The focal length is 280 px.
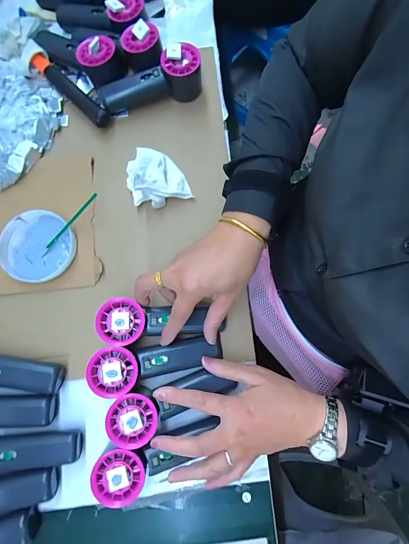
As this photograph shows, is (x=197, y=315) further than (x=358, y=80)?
Yes

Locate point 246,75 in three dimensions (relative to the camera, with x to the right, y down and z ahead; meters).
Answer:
(0.183, -0.859, 1.250)

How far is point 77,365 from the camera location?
0.376 meters

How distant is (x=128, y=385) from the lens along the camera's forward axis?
326 mm

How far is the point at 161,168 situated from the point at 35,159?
194 millimetres

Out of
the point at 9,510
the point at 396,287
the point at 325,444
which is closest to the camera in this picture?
the point at 396,287

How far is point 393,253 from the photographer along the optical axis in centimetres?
19.9

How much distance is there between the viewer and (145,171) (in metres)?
0.417

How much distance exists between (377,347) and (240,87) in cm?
140.0

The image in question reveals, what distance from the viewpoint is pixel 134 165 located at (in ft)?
1.369

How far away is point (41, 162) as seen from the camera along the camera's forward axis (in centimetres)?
44.0

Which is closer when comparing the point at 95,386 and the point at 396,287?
the point at 396,287

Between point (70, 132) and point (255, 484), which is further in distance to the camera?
point (70, 132)

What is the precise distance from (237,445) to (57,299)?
29.8 centimetres

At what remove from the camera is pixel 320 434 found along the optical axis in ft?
0.966

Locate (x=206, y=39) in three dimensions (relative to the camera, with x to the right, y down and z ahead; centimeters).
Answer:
(0.3, -39.1, 48.1)

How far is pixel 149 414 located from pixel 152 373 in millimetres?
45

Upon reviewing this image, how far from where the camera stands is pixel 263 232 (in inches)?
11.77

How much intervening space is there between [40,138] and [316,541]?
2.754ft

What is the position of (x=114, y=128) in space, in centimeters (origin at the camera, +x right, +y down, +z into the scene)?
(-14.3, -22.9, 45.6)

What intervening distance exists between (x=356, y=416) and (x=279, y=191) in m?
0.252

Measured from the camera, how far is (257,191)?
30.0 cm

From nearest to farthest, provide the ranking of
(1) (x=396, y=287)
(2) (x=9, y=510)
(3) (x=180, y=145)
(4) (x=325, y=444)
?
(1) (x=396, y=287) → (4) (x=325, y=444) → (2) (x=9, y=510) → (3) (x=180, y=145)
